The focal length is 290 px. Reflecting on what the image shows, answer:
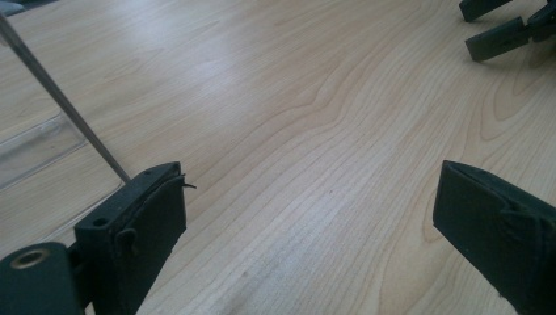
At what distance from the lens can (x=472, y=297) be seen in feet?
0.462

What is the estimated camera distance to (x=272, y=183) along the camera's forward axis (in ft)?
0.601

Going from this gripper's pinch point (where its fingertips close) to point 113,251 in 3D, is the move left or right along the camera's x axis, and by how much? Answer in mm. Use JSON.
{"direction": "left", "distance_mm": 44}

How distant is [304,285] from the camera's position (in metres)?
0.145

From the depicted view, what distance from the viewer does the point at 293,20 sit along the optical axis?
1.020ft

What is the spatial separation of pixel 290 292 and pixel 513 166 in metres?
0.169

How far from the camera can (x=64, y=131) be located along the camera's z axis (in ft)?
0.692

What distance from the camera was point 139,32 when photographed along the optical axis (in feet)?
0.982

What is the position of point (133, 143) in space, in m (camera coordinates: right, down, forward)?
(-0.105, -0.010, 0.204)

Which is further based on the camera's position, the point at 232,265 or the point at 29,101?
the point at 29,101

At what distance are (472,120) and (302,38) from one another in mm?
170

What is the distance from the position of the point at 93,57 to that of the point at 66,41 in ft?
0.162

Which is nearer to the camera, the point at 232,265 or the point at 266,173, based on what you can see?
the point at 232,265

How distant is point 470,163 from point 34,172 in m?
0.292

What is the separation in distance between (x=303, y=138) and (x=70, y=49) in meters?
0.256

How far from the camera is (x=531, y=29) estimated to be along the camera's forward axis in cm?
22.2

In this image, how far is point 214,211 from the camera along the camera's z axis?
171mm

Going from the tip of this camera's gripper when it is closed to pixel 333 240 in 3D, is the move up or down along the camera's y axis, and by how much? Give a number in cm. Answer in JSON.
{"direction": "down", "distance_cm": 3.9}

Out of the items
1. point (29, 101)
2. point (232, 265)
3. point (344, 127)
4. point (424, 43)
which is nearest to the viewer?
point (232, 265)

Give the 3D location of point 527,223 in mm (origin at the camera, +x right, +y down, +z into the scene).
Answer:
(54, 14, 61)

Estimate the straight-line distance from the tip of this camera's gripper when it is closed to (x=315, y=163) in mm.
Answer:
80

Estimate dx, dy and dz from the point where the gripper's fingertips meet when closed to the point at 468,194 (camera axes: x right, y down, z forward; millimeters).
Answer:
(43, 3, -36)

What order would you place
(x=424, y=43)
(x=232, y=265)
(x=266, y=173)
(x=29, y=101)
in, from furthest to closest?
(x=424, y=43), (x=29, y=101), (x=266, y=173), (x=232, y=265)

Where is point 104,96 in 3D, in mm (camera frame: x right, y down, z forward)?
(-146, -51, 236)

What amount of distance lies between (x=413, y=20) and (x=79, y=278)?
36.0cm

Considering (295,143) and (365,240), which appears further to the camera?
(295,143)

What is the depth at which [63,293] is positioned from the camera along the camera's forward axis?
4.9 cm
